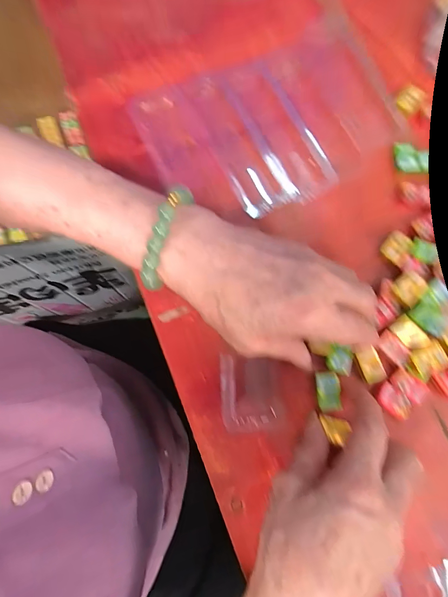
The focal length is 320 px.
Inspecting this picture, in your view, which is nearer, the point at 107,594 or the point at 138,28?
the point at 107,594

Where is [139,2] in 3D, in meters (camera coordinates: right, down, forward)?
(-0.081, -0.282, 0.310)

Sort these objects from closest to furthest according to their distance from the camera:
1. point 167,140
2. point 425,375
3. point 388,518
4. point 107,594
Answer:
point 388,518 < point 107,594 < point 425,375 < point 167,140

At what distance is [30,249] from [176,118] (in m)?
0.200

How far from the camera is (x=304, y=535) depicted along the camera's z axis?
6.72 inches

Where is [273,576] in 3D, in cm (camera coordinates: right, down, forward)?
(2.6, 14.3, 16.7)

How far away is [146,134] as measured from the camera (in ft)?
0.924

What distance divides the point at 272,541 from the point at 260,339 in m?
0.110

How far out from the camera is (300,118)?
29.9 centimetres

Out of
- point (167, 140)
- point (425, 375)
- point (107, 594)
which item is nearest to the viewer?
point (107, 594)

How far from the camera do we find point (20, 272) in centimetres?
39.1

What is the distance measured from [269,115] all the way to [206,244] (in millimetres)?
185

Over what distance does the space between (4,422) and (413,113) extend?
0.394 meters

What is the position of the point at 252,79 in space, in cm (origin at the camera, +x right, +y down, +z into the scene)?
(2.7, -20.1, 29.8)

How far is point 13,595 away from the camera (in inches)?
6.55

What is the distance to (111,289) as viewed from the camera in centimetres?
53.3

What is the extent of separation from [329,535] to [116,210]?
21.0cm

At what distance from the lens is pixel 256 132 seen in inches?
11.66

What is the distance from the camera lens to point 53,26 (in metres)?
0.309

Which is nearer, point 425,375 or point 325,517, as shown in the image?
point 325,517

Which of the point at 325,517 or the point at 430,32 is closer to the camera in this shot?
the point at 325,517

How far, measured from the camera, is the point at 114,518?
0.233m

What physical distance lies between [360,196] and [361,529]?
0.246 metres
